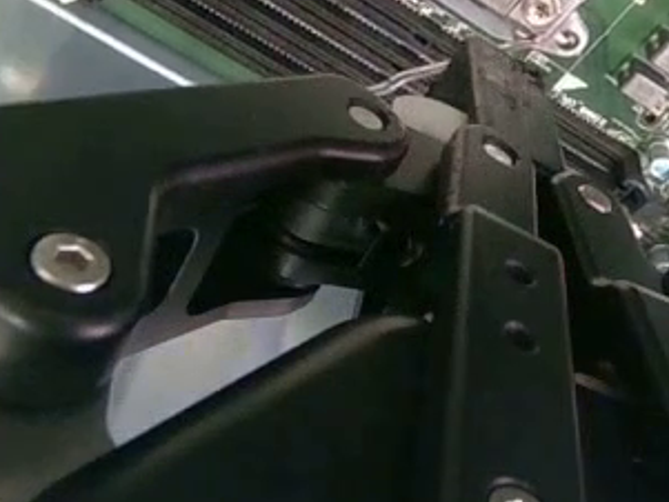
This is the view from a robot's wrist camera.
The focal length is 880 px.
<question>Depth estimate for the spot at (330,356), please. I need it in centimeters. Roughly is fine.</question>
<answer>8cm</answer>
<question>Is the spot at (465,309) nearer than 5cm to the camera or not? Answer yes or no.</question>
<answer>no</answer>
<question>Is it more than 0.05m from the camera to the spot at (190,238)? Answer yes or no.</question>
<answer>yes</answer>
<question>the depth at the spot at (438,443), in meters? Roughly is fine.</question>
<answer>0.07m</answer>
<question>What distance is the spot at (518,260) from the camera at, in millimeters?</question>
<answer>94mm</answer>
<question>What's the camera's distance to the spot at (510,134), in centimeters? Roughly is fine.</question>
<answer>13cm</answer>
